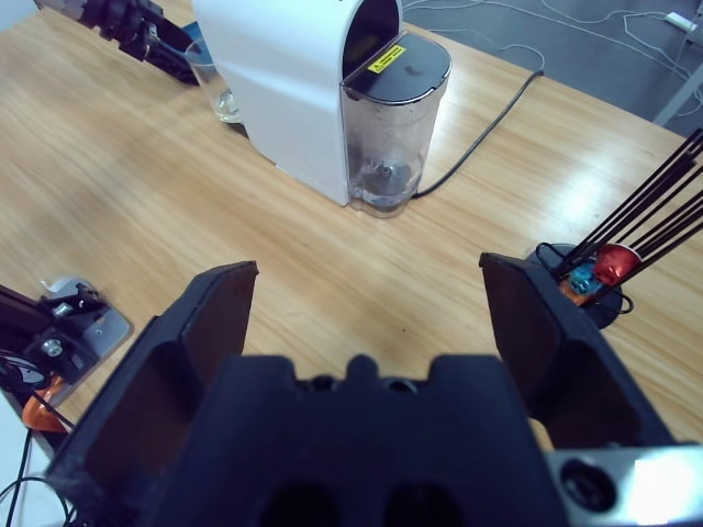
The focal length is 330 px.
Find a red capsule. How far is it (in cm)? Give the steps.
Pixel: (616, 260)
Opposite edges: (601, 248), (625, 275)
Size in the image = sqrt((625 - 601)^2 + (275 - 248)^2) = 36 px
Physical size ≈ 2.9 cm
Distance from the camera = focal length * physical size / size in the image = 330 * 2.9 / 36 = 26.6 cm
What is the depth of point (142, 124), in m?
0.508
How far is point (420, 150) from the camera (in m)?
0.352
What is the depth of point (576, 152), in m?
0.473
